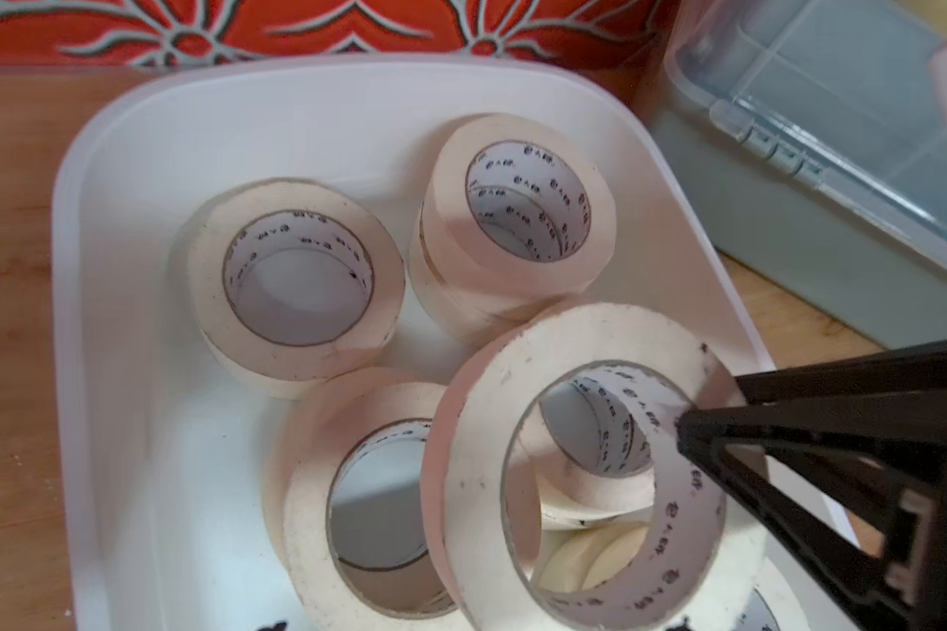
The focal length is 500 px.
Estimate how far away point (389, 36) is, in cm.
40.2
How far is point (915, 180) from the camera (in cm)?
30.6
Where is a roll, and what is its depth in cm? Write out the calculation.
Position in the image: (274, 217)
Edges: (199, 328), (388, 233)
Apparent size = sqrt((388 - 199)**2 + (328 - 233)**2) = 212 px
True size ~ 11.4 cm
Depth = focal length * true size / apparent size = 500 * 11.4 / 212 = 26.9 cm
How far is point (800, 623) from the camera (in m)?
0.25
